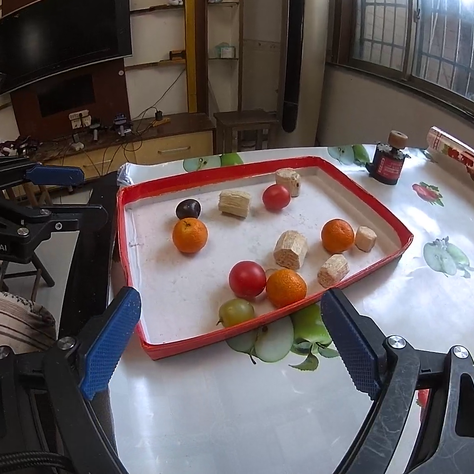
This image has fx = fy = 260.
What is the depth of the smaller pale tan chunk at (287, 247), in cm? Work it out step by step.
Physical size ≈ 3.0 cm
Edges: (276, 244), (305, 254)
Size in the image = √((305 − 276)² + (254 − 244)²) = 31 px
Depth = focal length × physical size / size in the image = 260 × 3.0 / 31 = 25.2 cm
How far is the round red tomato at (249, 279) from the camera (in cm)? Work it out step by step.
Physical size ≈ 3.1 cm
Edges: (228, 279), (266, 279)
Size in the image = 266 − 228 = 38 px
Depth = focal length × physical size / size in the image = 260 × 3.1 / 38 = 21.2 cm
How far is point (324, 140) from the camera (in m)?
2.14
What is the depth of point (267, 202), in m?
0.31
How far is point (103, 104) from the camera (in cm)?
175.3
